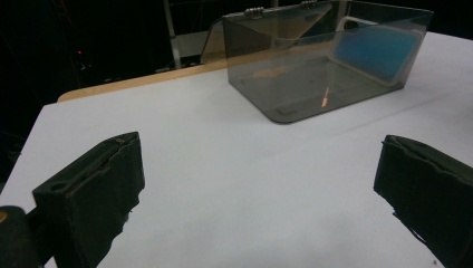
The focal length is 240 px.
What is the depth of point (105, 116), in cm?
32.9
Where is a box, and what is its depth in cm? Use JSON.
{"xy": [320, 55], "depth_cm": 25.1}
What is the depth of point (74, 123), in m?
0.319
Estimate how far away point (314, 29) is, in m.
0.439
